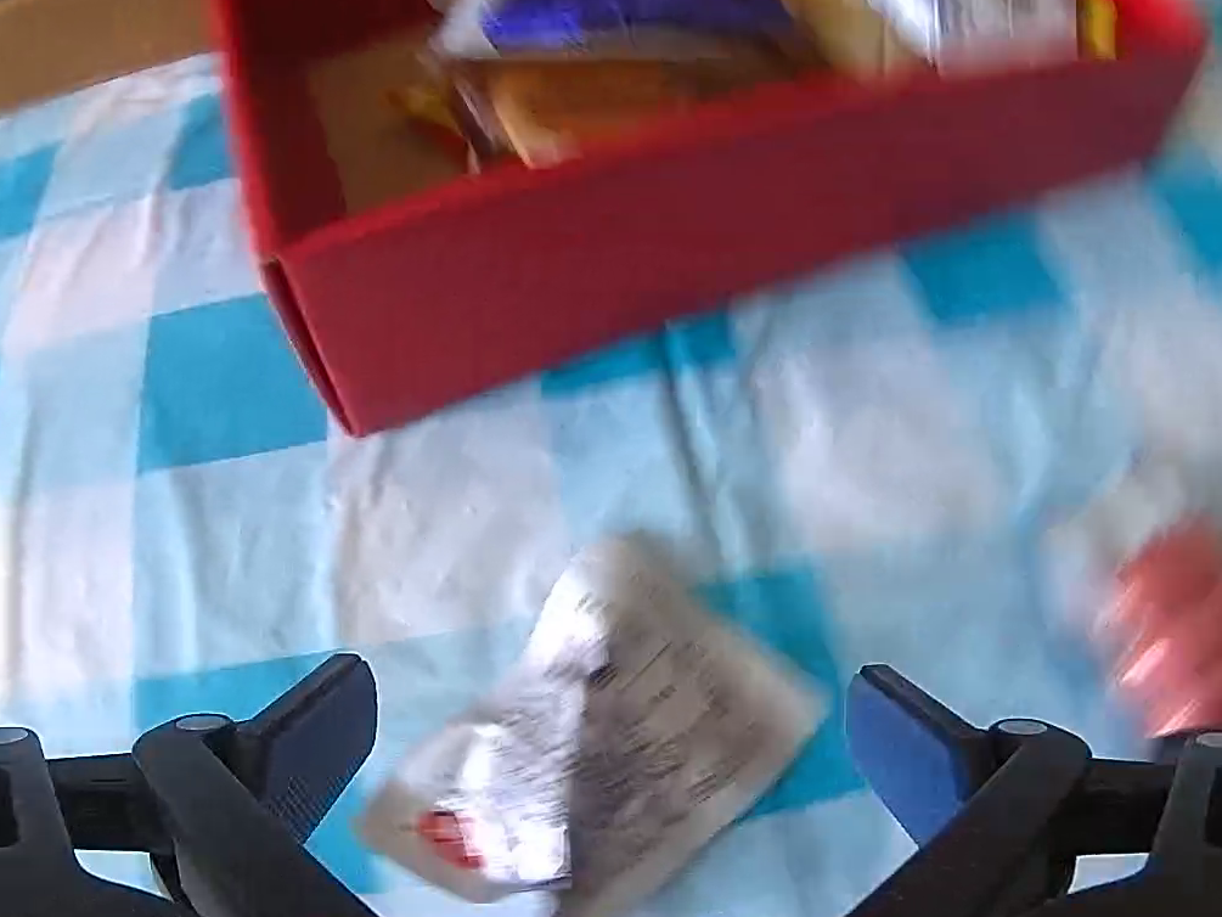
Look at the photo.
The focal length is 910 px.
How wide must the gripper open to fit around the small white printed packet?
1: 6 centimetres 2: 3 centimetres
1: 6 centimetres
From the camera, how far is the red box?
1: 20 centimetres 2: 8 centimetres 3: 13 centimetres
1: 20 centimetres
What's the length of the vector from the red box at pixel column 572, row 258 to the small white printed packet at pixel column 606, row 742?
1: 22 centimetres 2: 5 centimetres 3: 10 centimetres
3: 10 centimetres
